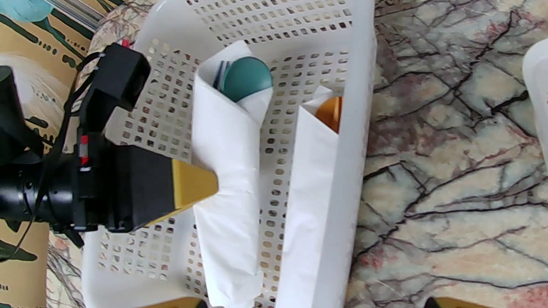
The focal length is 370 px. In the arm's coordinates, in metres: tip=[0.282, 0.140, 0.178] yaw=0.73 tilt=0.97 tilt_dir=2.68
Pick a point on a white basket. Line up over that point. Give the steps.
White basket: at (354, 39)
Going straight down, the gripper lands at: (444, 258)
Error right in the picture ≈ -0.022 m
Error up in the picture ≈ 0.128 m
Picture right, in the arm's axes = (cos(yaw), sin(yaw)) = (cos(0.73), sin(0.73)) = (0.745, 0.667)
Picture up, in the arm's axes = (-sin(yaw), cos(yaw)) = (-0.667, 0.745)
Move = error right · picture right + error up · picture up = -0.022 · (0.745, 0.667) + 0.128 · (-0.667, 0.745) = (-0.102, 0.081) m
Goal = tip + move = (0.282, 0.140) + (-0.102, 0.081) = (0.180, 0.221) m
Distance to move = √((-0.102)² + 0.081²) = 0.130 m
Lined up before the move (within 0.02 m)? 0.130 ≥ 0.02, so no
